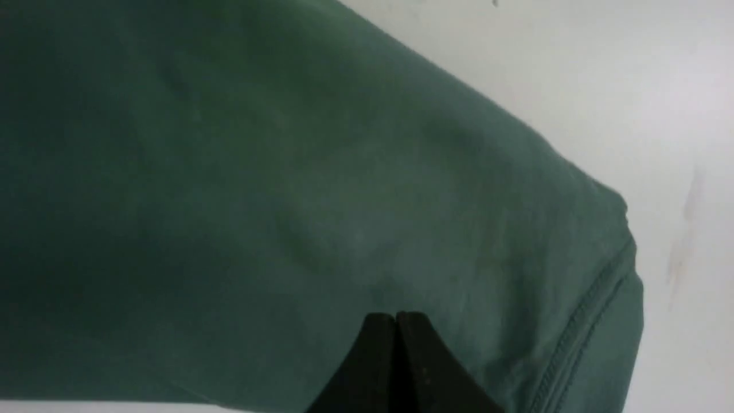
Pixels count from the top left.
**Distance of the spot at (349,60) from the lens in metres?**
Its depth is about 0.187 m.

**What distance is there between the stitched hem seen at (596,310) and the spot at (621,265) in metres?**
0.021 m

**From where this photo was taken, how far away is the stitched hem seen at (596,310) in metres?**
It's about 0.217 m away.

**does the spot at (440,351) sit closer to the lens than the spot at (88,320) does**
yes

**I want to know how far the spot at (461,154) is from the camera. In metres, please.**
0.199 m from the camera.

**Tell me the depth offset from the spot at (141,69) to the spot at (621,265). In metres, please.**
About 0.030 m further away.

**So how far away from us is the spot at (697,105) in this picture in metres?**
It's about 0.202 m away.

